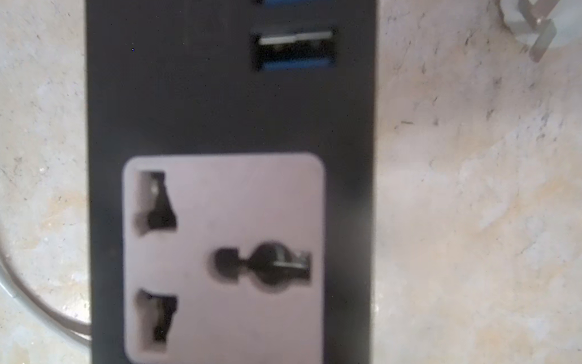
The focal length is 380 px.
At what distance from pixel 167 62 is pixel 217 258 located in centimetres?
3.2

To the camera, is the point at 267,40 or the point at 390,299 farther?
the point at 390,299

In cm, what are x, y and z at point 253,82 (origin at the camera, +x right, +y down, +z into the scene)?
(-0.7, -1.5, 6.3)

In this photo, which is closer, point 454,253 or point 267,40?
point 267,40

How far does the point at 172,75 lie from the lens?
0.06 meters

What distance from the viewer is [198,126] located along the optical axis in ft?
0.21

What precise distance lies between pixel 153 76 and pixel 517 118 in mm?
194

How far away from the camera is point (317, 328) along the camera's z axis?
60 mm

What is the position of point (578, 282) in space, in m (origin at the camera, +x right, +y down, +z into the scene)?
(0.147, 0.050, 0.220)

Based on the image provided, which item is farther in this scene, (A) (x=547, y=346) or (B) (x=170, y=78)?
(A) (x=547, y=346)

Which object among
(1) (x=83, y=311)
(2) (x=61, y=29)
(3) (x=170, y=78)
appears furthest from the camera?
(1) (x=83, y=311)

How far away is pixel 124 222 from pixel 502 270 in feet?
0.69

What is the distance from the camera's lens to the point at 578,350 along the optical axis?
226 mm

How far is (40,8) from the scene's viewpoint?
18.8cm

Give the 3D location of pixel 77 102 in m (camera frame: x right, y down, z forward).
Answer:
(-0.117, -0.041, 0.195)

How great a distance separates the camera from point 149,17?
0.07m

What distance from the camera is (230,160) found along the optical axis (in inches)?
2.44

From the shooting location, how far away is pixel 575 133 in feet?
0.68

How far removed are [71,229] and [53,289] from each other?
0.130 feet

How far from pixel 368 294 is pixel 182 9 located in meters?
0.05

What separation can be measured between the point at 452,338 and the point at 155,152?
0.699ft

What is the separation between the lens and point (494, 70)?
0.20 meters

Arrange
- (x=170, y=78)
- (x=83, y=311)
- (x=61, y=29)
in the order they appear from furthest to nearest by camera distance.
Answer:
1. (x=83, y=311)
2. (x=61, y=29)
3. (x=170, y=78)
